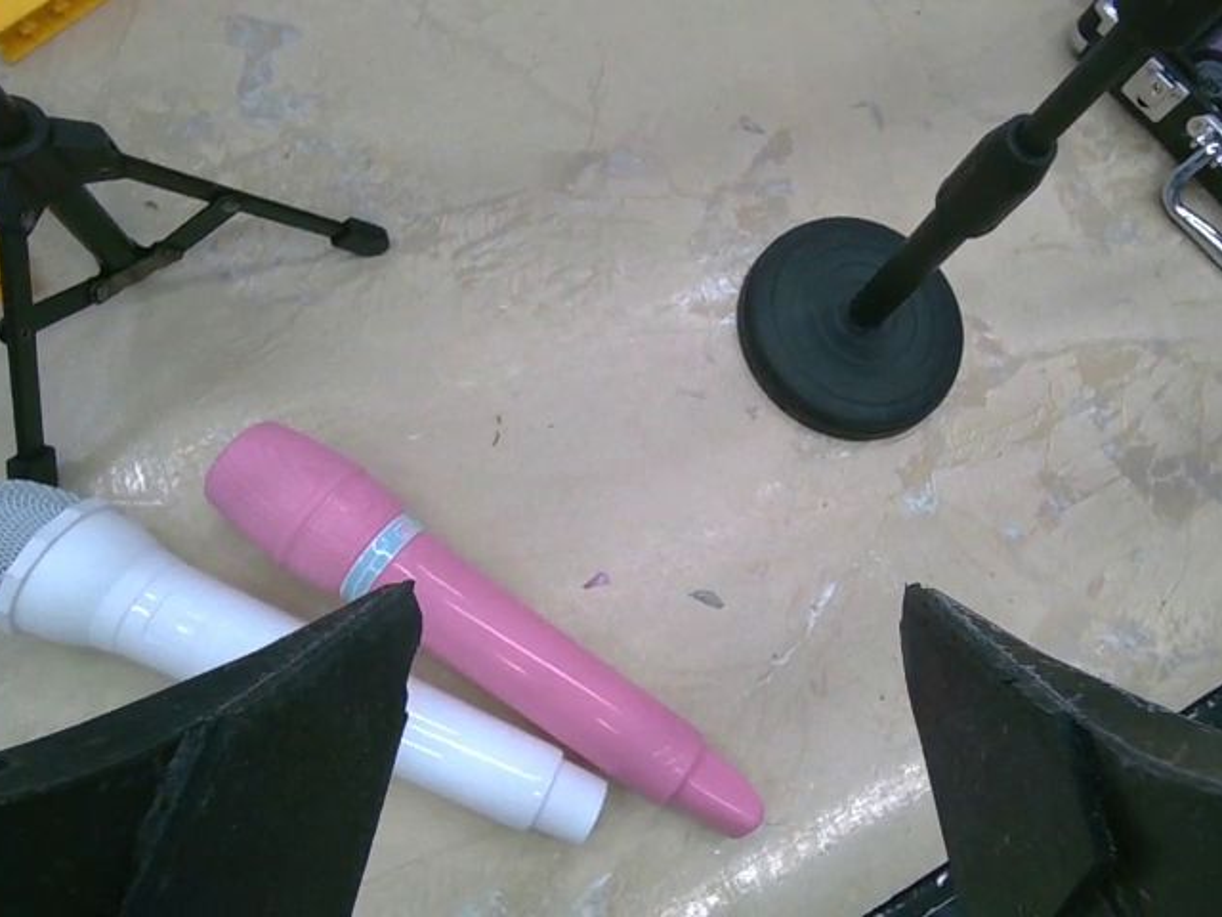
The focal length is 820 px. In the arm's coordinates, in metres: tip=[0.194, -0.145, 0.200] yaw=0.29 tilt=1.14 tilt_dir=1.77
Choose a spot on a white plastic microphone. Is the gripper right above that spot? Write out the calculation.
White plastic microphone: at (46, 558)
Where the gripper would land: (588, 657)
Error right in the image: about -0.174 m
Error up in the image: about 0.026 m
Image right, in the arm's axes = (cos(yaw), sin(yaw)) = (cos(0.29), sin(0.29)) = (0.958, 0.286)
Image up, in the arm's axes = (-sin(yaw), cos(yaw)) = (-0.286, 0.958)
Move = error right * image right + error up * image up = -0.174 * (0.958, 0.286) + 0.026 * (-0.286, 0.958) = (-0.174, -0.025) m
New position = tip + move = (0.194, -0.145) + (-0.174, -0.025) = (0.020, -0.170) m
Distance to move = sqrt((-0.174)^2 + (-0.025)^2) = 0.176 m
Lined up (within 0.02 m)? 0.176 >= 0.02, so no
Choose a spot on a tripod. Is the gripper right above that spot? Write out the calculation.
Tripod: at (25, 161)
Where the gripper would land: (588, 657)
Error right in the image: about -0.178 m
Error up in the image: about 0.135 m
Image right, in the arm's axes = (cos(yaw), sin(yaw)) = (cos(0.29), sin(0.29)) = (0.958, 0.286)
Image up, in the arm's axes = (-sin(yaw), cos(yaw)) = (-0.286, 0.958)
Move = error right * image right + error up * image up = -0.178 * (0.958, 0.286) + 0.135 * (-0.286, 0.958) = (-0.209, 0.078) m
New position = tip + move = (0.194, -0.145) + (-0.209, 0.078) = (-0.015, -0.067) m
Distance to move = sqrt((-0.209)^2 + 0.078^2) = 0.223 m
Lined up (within 0.02 m)? 0.223 >= 0.02, so no
